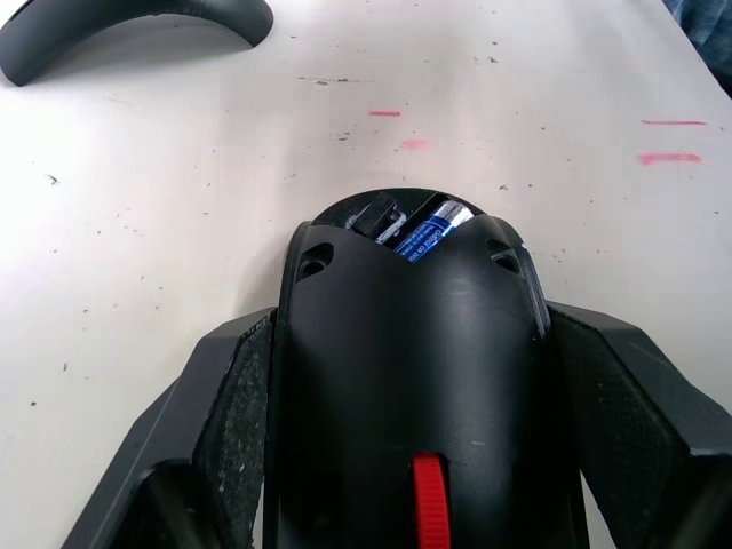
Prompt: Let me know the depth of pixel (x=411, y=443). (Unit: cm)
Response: Looks like 7.5 centimeters.

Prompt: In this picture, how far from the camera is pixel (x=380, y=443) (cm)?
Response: About 7.5 centimeters.

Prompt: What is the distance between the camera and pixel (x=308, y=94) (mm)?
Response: Around 173 millimeters.

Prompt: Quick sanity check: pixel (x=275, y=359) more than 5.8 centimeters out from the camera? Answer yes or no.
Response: Yes.

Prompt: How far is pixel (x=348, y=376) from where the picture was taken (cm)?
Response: 8.1 centimeters or so.

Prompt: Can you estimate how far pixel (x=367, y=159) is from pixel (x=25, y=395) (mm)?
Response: Looks like 114 millimeters.

